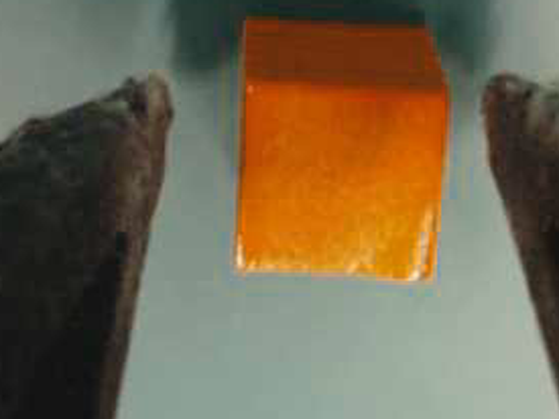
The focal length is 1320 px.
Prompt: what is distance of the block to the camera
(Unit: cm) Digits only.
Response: 15.6

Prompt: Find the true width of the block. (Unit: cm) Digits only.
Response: 2.5

